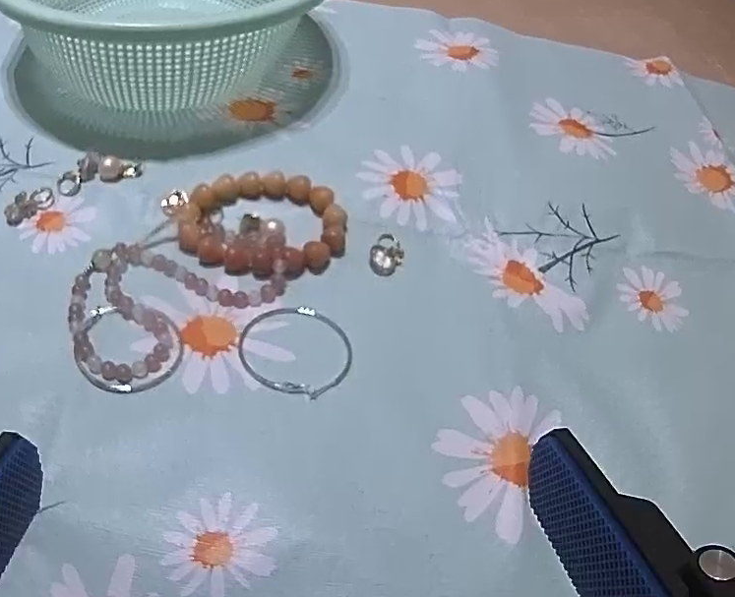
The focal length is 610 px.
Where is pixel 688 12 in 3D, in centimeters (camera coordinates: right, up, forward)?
(38.7, 32.0, 57.6)

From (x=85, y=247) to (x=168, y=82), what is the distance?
97 millimetres

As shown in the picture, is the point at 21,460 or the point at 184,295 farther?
the point at 184,295

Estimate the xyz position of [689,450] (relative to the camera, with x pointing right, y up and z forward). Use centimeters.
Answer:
(14.3, -6.7, 23.3)

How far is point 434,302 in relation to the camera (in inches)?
10.45

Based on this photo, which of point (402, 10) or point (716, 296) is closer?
point (716, 296)

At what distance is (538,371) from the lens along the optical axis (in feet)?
0.816

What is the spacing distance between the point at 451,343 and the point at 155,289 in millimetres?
126

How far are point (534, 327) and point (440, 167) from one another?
10.3cm

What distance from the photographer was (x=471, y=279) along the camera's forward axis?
0.277 metres

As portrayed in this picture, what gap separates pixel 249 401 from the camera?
0.219 meters

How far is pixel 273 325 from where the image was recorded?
244mm

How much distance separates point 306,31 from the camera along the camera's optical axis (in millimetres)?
385

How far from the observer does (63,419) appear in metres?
0.198

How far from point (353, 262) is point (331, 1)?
9.83 inches

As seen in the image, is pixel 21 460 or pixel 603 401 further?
pixel 603 401

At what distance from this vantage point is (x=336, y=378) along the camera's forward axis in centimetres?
23.2

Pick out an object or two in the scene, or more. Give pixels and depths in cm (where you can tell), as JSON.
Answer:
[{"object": "small charm", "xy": [386, 256], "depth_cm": 27.7}, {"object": "pink bead bracelet", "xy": [127, 318]}, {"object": "orange bead bracelet", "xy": [270, 219]}, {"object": "silver hoop", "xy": [292, 352]}, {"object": "daisy cloth", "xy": [720, 401], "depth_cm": 25.0}]
